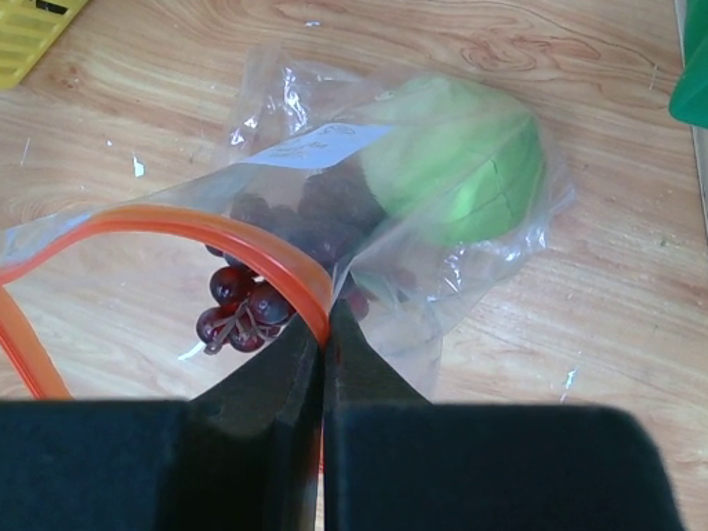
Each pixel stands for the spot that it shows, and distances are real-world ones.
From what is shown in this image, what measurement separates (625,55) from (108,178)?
354 mm

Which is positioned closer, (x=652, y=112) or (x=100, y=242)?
(x=652, y=112)

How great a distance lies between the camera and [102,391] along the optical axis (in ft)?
1.36

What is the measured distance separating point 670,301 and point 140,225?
1.074 feet

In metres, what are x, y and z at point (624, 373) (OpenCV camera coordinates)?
(0.174, 0.069, 0.348)

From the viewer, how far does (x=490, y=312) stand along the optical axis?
35.5 centimetres

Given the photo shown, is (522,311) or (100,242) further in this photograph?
(100,242)

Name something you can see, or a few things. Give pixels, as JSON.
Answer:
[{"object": "orange zipper", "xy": [162, 221]}, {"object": "green ball", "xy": [458, 170]}]

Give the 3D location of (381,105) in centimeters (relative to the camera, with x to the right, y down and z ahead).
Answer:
(1.8, -10.2, 33.8)

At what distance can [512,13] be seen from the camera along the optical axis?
0.32m

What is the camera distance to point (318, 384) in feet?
0.29

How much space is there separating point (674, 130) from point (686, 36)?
0.10 m

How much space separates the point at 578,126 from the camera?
327 millimetres

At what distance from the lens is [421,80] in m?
0.33

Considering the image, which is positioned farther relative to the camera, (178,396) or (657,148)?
(178,396)

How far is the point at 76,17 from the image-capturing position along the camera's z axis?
14.48 inches

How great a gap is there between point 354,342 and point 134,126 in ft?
1.08

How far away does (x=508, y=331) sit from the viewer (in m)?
0.35
